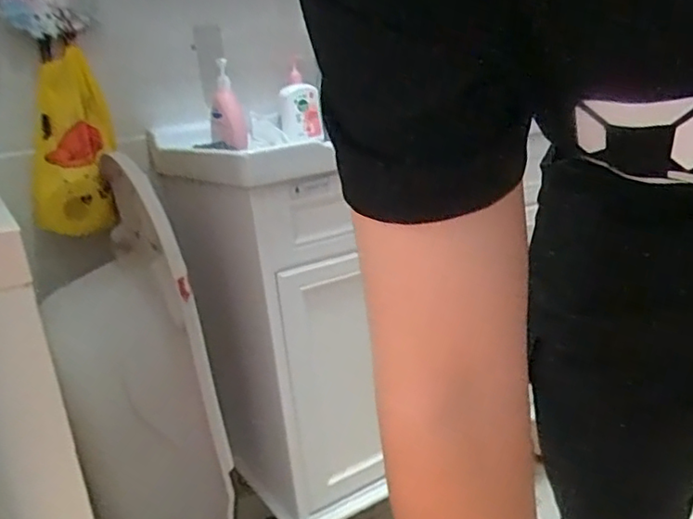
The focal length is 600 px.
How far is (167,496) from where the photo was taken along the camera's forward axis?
913 mm

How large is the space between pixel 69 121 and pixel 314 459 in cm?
72.7

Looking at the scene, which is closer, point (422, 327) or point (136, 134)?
point (422, 327)

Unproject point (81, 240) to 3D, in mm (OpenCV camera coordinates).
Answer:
(-465, -33, 1059)

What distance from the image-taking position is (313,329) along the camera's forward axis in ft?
3.22

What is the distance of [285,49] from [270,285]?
0.62m

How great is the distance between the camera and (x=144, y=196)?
85.9cm

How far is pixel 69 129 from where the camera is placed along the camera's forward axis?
41.72 inches

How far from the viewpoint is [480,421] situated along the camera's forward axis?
0.31 m

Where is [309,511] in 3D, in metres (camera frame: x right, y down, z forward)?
(-0.063, 0.431, 1.033)

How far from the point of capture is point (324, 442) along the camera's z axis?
3.409 ft

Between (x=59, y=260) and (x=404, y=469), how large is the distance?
863 millimetres

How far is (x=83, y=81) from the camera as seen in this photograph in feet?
3.54

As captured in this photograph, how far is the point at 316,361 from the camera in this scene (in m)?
1.00

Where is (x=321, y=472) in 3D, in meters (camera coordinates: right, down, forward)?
(-0.043, 0.368, 1.045)

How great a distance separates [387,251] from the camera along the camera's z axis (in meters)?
0.30

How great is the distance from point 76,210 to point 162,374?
33.4 centimetres

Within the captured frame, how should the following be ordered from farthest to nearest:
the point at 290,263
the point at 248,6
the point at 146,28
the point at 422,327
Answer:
the point at 248,6, the point at 146,28, the point at 290,263, the point at 422,327

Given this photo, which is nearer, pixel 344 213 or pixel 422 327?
pixel 422 327

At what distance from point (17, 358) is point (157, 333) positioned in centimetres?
46.7

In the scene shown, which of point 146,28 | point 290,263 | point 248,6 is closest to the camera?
point 290,263

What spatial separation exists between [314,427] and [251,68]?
2.407ft

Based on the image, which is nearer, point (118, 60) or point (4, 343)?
point (4, 343)
